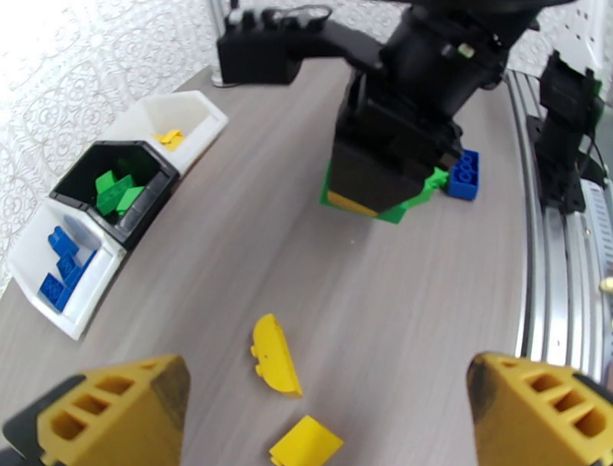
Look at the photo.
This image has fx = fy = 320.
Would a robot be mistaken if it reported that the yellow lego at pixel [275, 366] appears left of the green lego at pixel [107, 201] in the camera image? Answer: Yes
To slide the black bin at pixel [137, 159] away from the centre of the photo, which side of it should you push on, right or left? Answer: Right
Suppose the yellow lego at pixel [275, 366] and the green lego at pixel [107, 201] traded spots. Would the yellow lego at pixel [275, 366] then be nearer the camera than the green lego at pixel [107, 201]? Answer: No
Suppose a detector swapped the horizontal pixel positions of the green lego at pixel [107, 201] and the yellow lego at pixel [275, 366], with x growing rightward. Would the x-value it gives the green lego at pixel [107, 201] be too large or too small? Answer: Too large
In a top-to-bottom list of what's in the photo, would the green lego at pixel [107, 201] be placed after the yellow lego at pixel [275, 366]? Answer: No
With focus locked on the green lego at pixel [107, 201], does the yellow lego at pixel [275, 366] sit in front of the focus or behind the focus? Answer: In front of the focus
